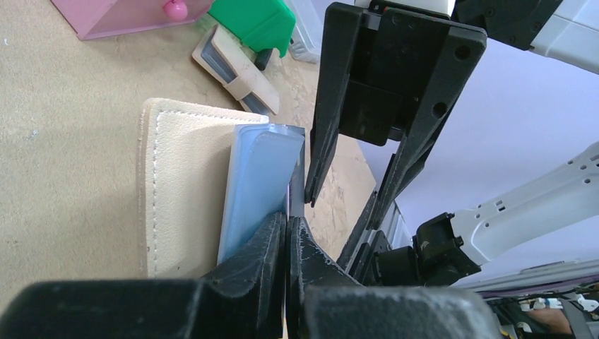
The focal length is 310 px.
Relative to the camera, the surface at <504, 58> sits at a depth of 591 millimeters.
The distance from the camera to the surface at <444, 155> is 689 millimeters.
The estimated distance from the surface at <553, 299> to the surface at <81, 234> is 905 millimeters.
For the surface at <81, 234> versus the surface at <553, 299>, the deeper object is the surface at <553, 299>.
When the surface at <343, 122> and the surface at <470, 44> are compared by camera distance, the farther is the surface at <343, 122>.
The camera sees the surface at <383, 19> at a depth of 182 millimeters.
